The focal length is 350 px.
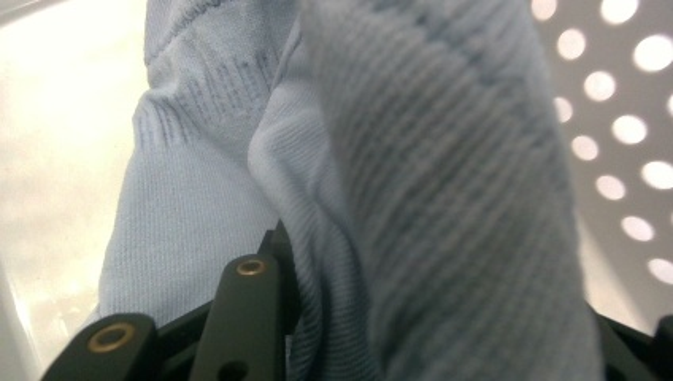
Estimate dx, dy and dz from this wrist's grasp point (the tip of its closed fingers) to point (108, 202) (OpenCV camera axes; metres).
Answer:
(-0.092, -0.003, 0.010)

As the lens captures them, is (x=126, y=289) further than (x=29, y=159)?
No

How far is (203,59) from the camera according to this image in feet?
0.35

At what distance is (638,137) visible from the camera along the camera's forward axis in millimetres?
97

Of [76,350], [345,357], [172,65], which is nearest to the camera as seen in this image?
[76,350]

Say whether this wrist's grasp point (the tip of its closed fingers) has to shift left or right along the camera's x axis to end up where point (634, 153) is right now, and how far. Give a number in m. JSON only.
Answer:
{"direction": "right", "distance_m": 0.078}

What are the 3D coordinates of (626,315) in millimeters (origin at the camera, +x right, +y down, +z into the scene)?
(108, 46, 127)

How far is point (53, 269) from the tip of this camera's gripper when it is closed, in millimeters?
109

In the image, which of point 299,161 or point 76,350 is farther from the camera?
point 299,161

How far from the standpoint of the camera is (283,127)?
96mm

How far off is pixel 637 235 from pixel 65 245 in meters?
0.19

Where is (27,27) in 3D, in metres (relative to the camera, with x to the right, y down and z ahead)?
(-0.120, -0.063, 0.133)

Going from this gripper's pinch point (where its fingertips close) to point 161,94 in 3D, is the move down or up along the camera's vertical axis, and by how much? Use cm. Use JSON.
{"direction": "up", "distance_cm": 3.7}

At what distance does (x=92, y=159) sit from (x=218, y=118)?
56 mm

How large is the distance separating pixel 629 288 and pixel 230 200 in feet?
0.46

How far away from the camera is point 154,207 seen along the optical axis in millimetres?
96

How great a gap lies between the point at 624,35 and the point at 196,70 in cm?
12.0

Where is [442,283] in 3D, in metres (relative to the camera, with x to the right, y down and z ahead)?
(0.019, 0.016, 0.061)

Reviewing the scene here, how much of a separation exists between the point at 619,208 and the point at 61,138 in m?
0.20

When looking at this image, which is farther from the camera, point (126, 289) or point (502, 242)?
point (126, 289)

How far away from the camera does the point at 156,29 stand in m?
0.11

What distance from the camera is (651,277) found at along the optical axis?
11.3 centimetres

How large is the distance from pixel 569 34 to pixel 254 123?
99mm

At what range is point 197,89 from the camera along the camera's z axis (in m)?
0.11

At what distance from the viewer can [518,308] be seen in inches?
2.28

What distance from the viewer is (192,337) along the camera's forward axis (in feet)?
0.23

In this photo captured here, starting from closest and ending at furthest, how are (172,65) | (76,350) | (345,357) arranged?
(76,350) < (345,357) < (172,65)
